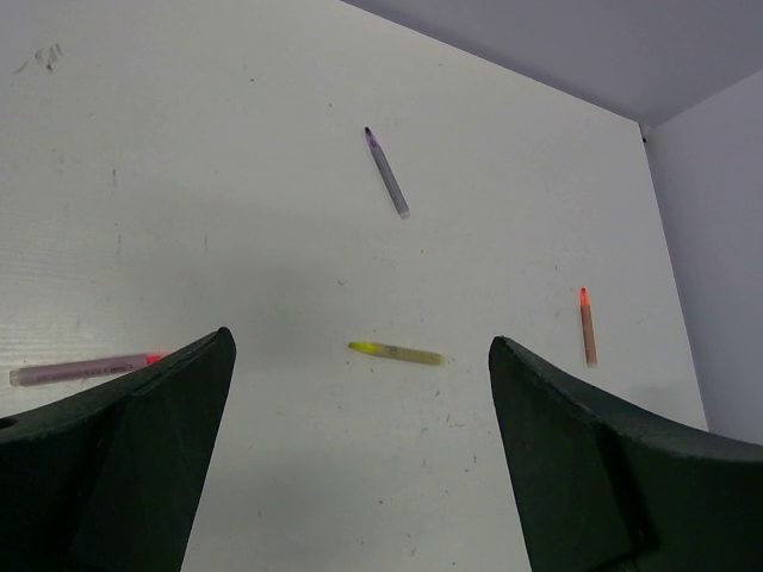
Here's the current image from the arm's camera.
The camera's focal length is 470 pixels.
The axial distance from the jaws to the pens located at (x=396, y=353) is 16.2 centimetres.
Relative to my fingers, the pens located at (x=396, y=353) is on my right.
